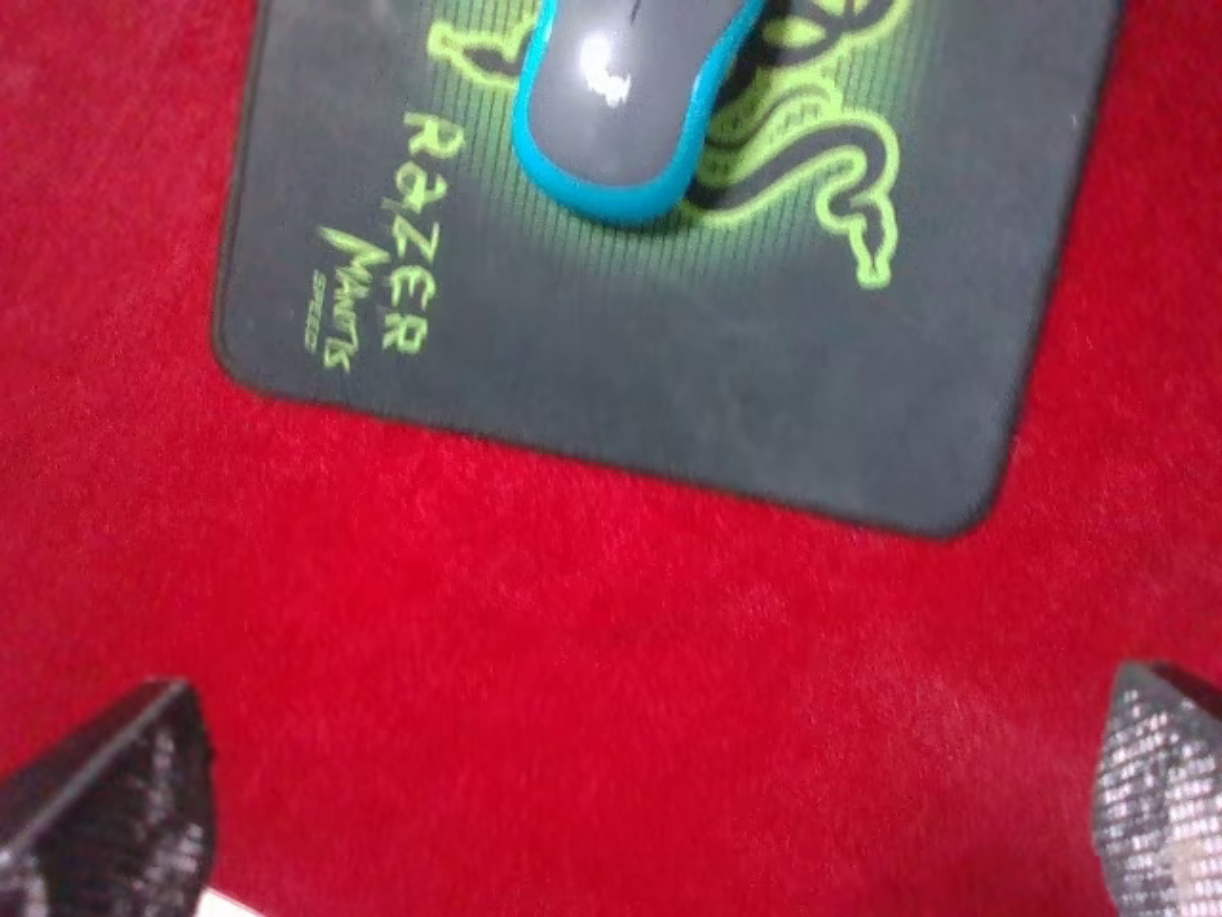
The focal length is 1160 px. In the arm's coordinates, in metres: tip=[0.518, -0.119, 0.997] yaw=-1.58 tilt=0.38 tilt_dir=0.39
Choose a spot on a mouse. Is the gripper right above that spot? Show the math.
Mouse: pixel (621, 75)
Going straight down, the gripper lands at: (713, 516)
Gap right in the image ≈ -0.025 m
Gap up in the image ≈ 0.123 m
Image right, in the arm's axes = (cos(yaw), sin(yaw)) = (cos(-1.58), sin(-1.58)) = (-0.009, -1.000)
Image up, in the arm's axes = (-sin(yaw), cos(yaw)) = (1.000, -0.009)
Move = gap right · image right + gap up · image up = -0.025 · (-0.009, -1.000) + 0.123 · (1.000, -0.009) = (0.123, 0.024) m
Goal = tip + move = (0.518, -0.119) + (0.123, 0.024) = (0.641, -0.095) m
Distance to move = √(0.123² + 0.024²) = 0.125 m
Lined up (within 0.02 m)? 0.125 ≥ 0.02, so no
